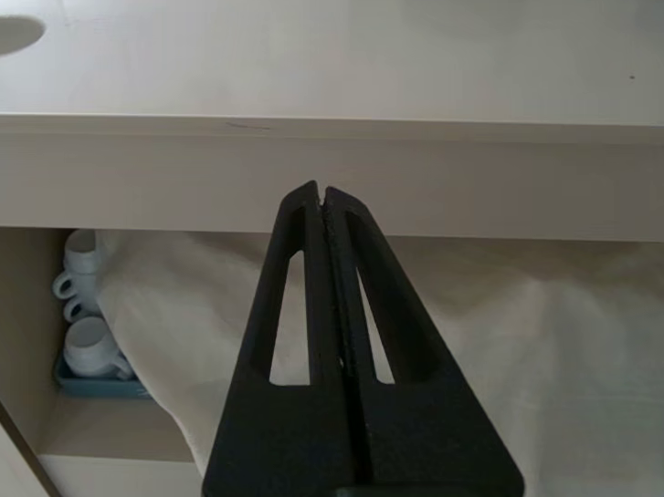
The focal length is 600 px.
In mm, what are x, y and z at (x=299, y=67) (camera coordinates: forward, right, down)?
(408, -23, -125)

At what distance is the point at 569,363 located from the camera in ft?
2.263

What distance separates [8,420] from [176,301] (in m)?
0.227

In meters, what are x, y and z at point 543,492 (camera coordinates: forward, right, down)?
(0.725, 0.243, 0.282)

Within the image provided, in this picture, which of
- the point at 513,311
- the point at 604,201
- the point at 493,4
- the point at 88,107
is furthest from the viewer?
the point at 513,311

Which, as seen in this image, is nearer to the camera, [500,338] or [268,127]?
[268,127]

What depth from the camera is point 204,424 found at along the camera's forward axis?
2.292 feet

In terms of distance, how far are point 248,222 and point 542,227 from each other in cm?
20.7

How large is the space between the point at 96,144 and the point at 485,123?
245 millimetres

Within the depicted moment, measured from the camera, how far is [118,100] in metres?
0.371

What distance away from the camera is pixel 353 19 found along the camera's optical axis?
18.43 inches

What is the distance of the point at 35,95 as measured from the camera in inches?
14.72

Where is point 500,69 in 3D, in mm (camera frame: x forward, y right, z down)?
(415, 113, -122)

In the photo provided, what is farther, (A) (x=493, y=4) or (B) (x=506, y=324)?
(B) (x=506, y=324)

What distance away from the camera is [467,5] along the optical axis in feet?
1.622

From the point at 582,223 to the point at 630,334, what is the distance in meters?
0.323

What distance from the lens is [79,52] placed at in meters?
0.417

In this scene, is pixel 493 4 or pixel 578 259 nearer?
pixel 493 4

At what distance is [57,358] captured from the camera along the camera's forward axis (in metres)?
0.749

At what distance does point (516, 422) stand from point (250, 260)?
353 millimetres

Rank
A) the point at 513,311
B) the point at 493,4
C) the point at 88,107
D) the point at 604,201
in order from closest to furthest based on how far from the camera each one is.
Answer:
the point at 88,107 → the point at 604,201 → the point at 493,4 → the point at 513,311

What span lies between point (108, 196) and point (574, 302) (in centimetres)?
49.9

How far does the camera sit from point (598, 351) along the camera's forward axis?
69.5cm
